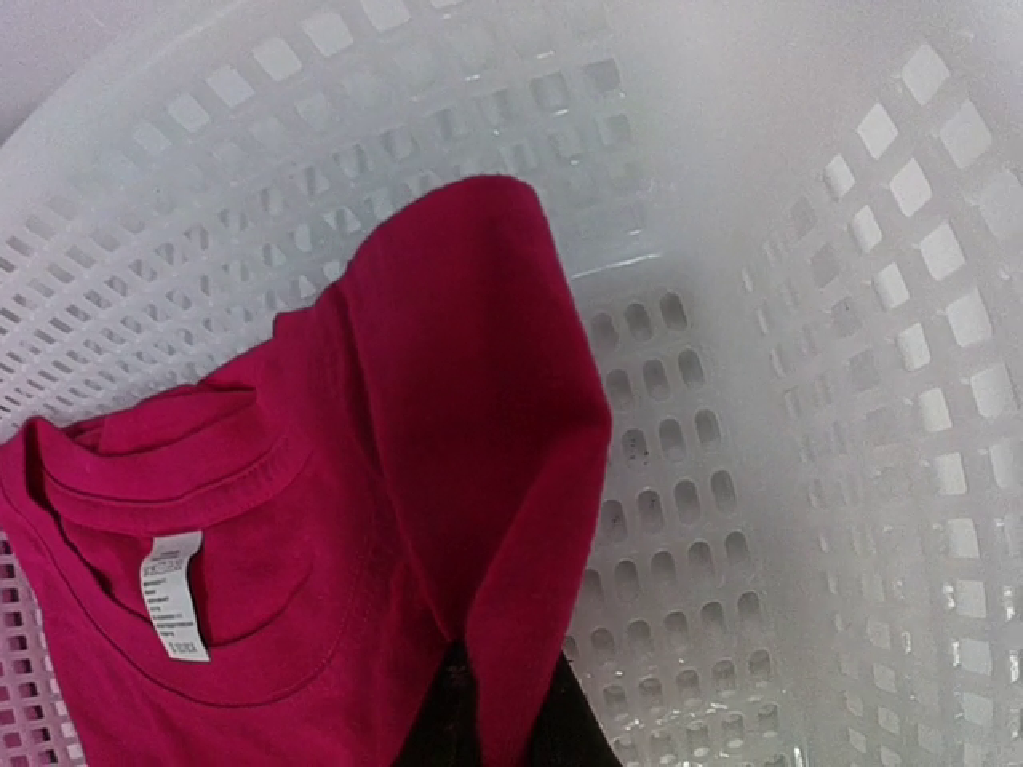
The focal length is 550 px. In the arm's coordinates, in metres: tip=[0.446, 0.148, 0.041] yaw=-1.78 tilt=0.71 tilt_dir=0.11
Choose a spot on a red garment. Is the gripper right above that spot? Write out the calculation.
Red garment: pixel (386, 472)
Going straight down, the gripper lands at: (503, 658)
Offset right in the image ≈ -0.027 m
Offset up in the image ≈ 0.036 m
Image right, in the arm's axes = (cos(yaw), sin(yaw)) = (cos(-1.78), sin(-1.78)) = (-0.208, -0.978)
Image up, in the arm's axes = (-sin(yaw), cos(yaw)) = (0.978, -0.208)
Move = offset right · image right + offset up · image up = -0.027 · (-0.208, -0.978) + 0.036 · (0.978, -0.208) = (0.041, 0.019) m
Target = tip + move = (0.446, 0.148) + (0.041, 0.019) = (0.487, 0.167) m
Length of the move = √(0.041² + 0.019²) = 0.045 m
Lined up (within 0.02 m)? 0.045 ≥ 0.02, so no
